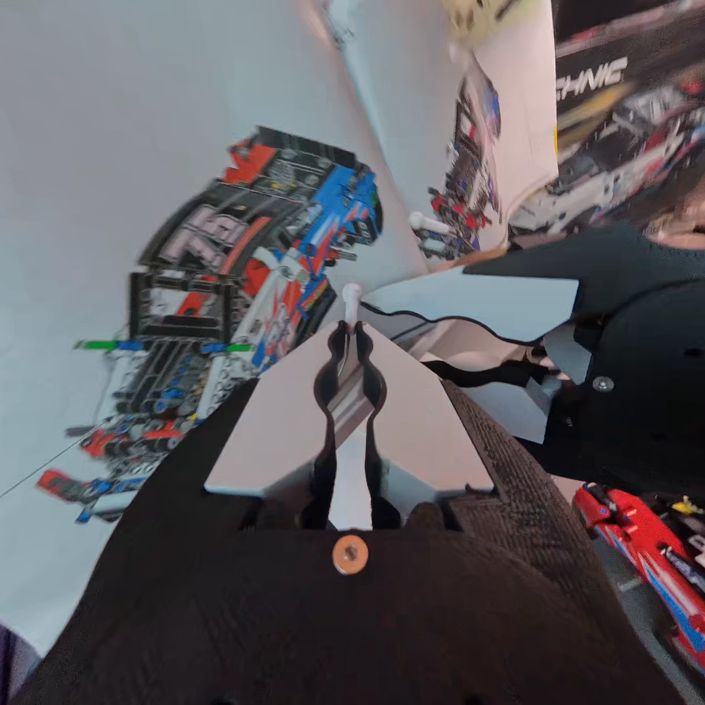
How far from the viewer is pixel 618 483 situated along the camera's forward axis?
0.112m

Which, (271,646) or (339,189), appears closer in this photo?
(271,646)

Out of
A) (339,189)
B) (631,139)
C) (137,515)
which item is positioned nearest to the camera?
(137,515)

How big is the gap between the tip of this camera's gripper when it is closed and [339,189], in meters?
0.068

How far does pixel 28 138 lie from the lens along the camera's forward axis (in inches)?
3.90

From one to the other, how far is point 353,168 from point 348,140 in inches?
0.48

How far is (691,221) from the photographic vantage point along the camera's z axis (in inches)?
14.98

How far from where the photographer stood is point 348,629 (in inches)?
1.67

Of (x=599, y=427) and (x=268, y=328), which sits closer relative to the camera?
(x=599, y=427)

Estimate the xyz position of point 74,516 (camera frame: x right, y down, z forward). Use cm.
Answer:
(-11.5, 6.8, 12.2)

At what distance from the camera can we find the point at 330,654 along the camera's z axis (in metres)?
0.040

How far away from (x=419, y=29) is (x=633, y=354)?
0.620 feet

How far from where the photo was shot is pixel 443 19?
0.165m

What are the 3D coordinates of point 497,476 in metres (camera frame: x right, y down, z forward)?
(0.033, 0.028, 0.067)

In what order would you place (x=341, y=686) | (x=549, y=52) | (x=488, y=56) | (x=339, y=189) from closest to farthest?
1. (x=341, y=686)
2. (x=339, y=189)
3. (x=488, y=56)
4. (x=549, y=52)

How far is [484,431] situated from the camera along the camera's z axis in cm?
7.8

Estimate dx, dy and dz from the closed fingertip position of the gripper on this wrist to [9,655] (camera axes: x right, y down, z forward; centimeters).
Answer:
(-31.1, 28.9, 11.6)

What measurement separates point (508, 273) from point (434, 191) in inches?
3.80

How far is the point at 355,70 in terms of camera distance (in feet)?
0.488

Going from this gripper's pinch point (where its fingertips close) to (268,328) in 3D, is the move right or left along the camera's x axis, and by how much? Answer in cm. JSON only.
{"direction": "left", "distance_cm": 4.2}

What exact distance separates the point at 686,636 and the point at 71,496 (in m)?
0.343

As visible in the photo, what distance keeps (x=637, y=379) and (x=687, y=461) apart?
0.098ft

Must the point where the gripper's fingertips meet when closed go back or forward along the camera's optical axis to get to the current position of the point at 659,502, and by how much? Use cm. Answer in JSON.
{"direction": "forward", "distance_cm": 6.0}

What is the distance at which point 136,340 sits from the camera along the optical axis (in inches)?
4.83

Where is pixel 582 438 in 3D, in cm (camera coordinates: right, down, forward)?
(8.7, 3.2, 11.2)

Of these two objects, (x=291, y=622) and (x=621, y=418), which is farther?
(x=621, y=418)

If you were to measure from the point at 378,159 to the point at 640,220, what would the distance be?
501 mm
